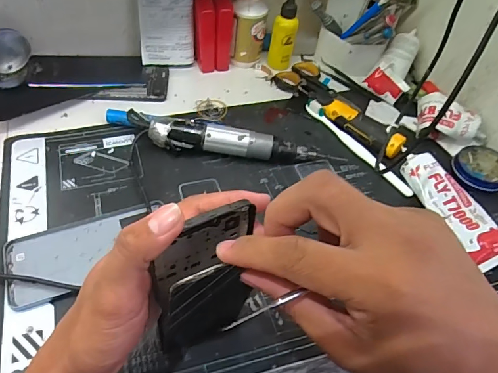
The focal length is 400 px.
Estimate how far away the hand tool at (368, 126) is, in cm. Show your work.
Edge pixels: (322, 104), (403, 151)
Real span across the view ≈ 12.3 cm
Span in the image = sqrt((403 - 322)^2 + (151 - 104)^2) = 94 px
Depth = focal length * real span / span in the image = 400 * 12.3 / 94 = 52.3 cm
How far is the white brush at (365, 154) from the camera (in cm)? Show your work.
Edge pixels: (307, 103), (409, 197)
Real span across the view ≈ 17.7 cm
Span in the image = sqrt((409 - 307)^2 + (197 - 103)^2) = 139 px
Depth = focal length * real span / span in the image = 400 * 17.7 / 139 = 50.9 cm
